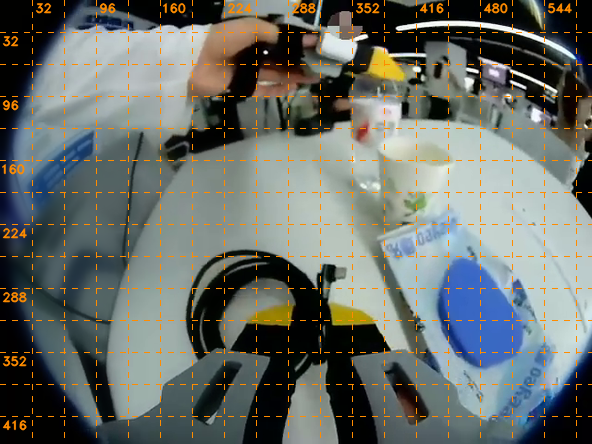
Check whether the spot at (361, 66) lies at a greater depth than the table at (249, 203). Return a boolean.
false
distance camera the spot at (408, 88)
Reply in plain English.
The camera sees the spot at (408, 88) at a depth of 3098 millimeters.
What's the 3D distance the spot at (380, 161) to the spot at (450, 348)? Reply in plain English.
The 3D distance between the spot at (380, 161) and the spot at (450, 348) comes to 166 millimeters.
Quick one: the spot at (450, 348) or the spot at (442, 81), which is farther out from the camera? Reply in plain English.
Out of the spot at (442, 81) and the spot at (450, 348), the one further from the camera is the spot at (442, 81).
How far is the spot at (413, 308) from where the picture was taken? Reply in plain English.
The spot at (413, 308) lies at roughly 112 millimeters from the camera.
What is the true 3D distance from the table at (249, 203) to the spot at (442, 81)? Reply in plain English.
From the table at (249, 203) to the spot at (442, 81) it is 3541 millimeters.
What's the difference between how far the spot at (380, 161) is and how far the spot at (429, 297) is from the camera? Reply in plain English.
With the spot at (429, 297) set to zero depth, the spot at (380, 161) sits at 44 millimeters.
